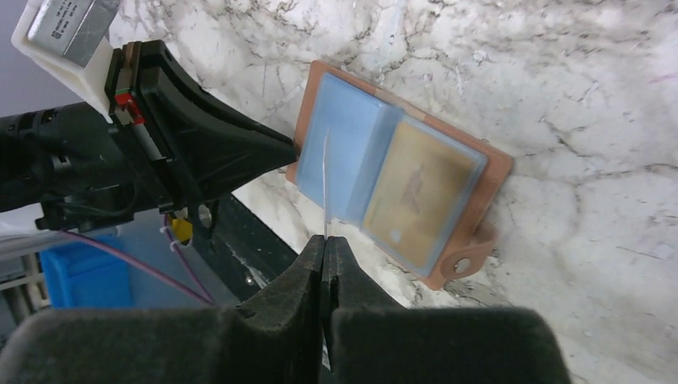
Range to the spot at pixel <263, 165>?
283 millimetres
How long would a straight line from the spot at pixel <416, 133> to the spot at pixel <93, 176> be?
202 millimetres
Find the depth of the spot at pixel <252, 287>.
416 millimetres
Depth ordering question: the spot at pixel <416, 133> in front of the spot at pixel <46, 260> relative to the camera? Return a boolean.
true
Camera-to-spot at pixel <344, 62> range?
265 millimetres
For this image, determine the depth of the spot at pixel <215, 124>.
242 millimetres
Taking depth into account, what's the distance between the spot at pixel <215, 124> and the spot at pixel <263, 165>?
53 millimetres
